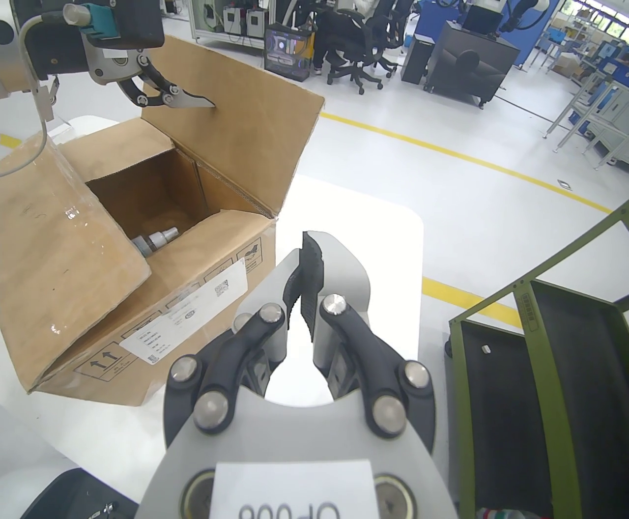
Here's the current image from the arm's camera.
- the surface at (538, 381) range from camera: 20.4in
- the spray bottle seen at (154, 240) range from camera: 14.8in
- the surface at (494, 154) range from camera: 79.6in
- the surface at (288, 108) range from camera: 8.4in
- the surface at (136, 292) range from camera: 8.0in
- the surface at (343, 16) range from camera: 84.8in
